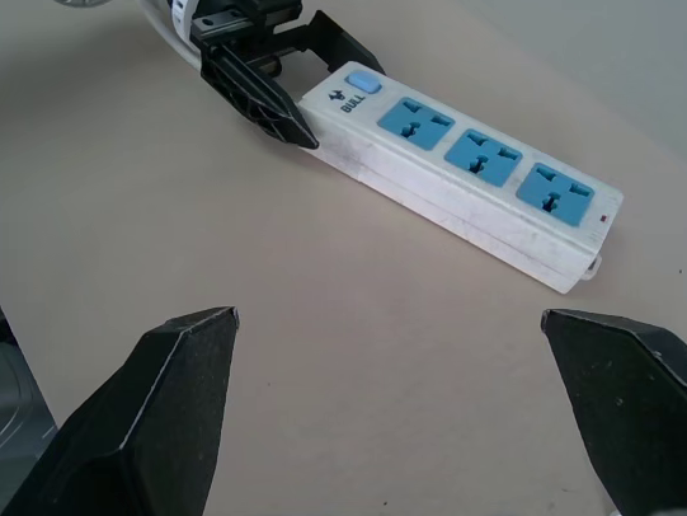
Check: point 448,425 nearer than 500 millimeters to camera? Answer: yes
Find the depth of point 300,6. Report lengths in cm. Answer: Depth: 30.9 centimeters.
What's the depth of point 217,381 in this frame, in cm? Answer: The depth is 9.2 centimeters.
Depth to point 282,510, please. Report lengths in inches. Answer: That's 7.5 inches.
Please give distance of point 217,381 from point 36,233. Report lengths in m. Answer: Around 0.215 meters, point to point.
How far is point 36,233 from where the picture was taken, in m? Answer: Roughly 0.256 meters from the viewpoint.
